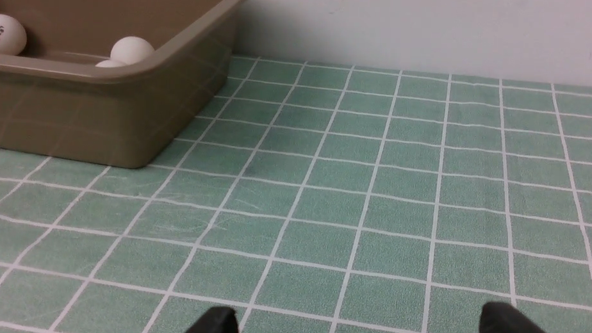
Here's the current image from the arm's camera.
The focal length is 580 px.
Checking: how far is pixel column 384, row 315 from my camera right now? [cm]
Answer: 31.2 cm
How far is pixel column 151, row 225 located from pixel column 437, row 51? [cm]
Answer: 32.9 cm
Estimate the camera's range to pixel column 85, row 248. [cm]
Answer: 36.7 cm
